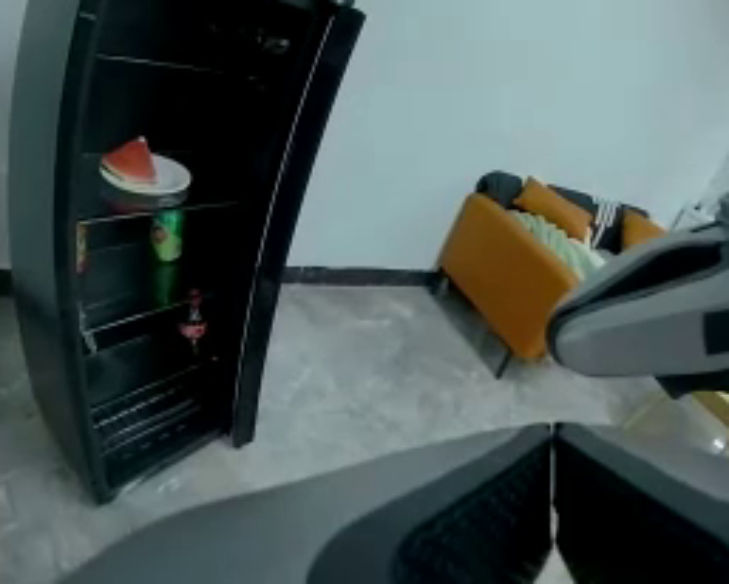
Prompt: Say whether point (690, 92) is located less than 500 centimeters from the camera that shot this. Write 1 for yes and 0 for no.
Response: 1

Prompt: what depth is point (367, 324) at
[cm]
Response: Approximately 179.7 centimeters

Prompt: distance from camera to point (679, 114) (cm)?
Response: Approximately 194.1 centimeters

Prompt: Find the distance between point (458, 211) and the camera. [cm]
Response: Approximately 189.3 centimeters

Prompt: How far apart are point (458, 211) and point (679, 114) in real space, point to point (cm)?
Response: Approximately 159.2 centimeters

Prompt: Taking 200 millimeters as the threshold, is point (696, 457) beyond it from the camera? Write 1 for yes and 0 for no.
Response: 0

